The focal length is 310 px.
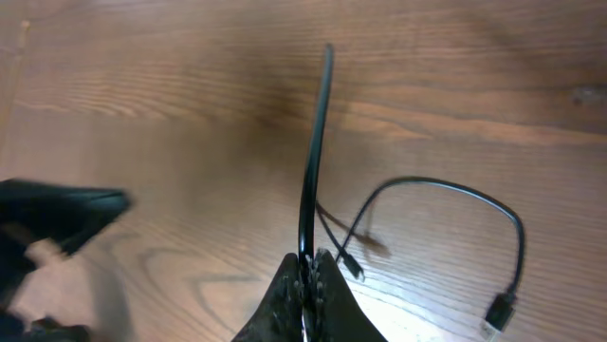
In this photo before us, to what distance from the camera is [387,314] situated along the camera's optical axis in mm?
289

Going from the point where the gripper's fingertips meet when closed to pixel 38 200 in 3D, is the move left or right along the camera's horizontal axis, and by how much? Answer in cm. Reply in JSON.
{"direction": "left", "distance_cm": 17.2}

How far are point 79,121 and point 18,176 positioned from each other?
253mm

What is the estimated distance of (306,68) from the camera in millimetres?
361

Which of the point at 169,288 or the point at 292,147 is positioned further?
the point at 169,288

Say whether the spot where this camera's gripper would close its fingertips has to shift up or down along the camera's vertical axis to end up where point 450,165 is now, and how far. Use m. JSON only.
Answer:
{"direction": "up", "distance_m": 0.038}

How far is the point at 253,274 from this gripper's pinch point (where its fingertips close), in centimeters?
28.9

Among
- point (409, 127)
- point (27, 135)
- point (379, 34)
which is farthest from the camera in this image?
point (27, 135)

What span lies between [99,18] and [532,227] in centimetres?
75.9

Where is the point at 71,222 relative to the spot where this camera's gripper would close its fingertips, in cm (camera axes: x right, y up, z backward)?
(-16.4, -0.3, -12.4)

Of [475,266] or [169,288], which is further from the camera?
[169,288]

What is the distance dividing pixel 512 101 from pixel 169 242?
1.439 feet

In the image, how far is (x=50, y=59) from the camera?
675mm

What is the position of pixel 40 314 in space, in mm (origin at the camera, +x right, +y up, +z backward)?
(-494, -275, -579)

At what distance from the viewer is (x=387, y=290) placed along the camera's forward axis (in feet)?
0.956

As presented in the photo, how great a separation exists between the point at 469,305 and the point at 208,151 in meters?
0.343

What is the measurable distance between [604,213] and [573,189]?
0.94 inches

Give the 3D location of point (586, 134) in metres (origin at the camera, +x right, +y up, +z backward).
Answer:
(0.220, 0.027, -0.235)

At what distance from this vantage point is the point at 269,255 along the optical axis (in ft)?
1.169

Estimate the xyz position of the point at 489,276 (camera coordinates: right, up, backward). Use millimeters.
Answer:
(158, -89, -254)

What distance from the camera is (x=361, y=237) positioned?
0.309m

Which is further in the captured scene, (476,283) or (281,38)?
(281,38)

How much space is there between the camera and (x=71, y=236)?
0.223 m

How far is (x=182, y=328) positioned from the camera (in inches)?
16.06

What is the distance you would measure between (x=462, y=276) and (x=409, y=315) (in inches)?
2.35

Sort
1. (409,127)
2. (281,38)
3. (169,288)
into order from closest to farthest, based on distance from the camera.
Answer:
1. (409,127)
2. (281,38)
3. (169,288)

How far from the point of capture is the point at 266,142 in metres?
0.376
